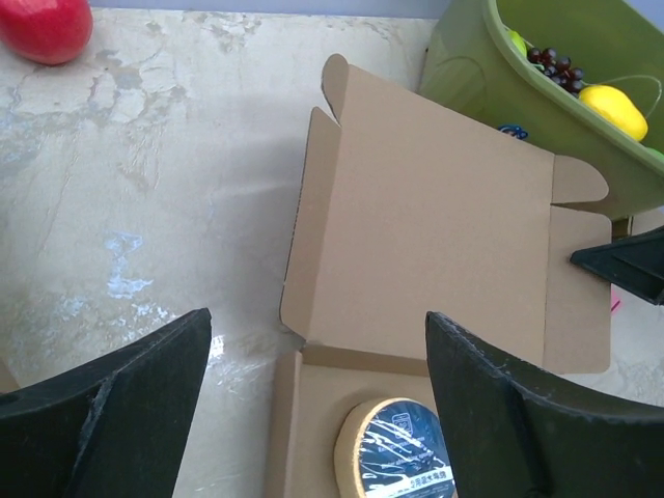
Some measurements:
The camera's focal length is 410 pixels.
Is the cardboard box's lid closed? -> No, the lid is open.
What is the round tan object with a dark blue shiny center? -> It is a roll of tape.
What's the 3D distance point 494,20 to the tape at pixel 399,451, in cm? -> 39.6
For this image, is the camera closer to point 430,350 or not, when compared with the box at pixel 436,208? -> Yes
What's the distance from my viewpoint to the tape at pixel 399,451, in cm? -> 32.8
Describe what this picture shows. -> An open cardboard box with a roll of tape inside sits on a worn pale surface between black gripper fingers, with a green bin of fruit-like items behind it and a red object in the far corner.
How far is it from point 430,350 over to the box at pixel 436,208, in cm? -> 25.2
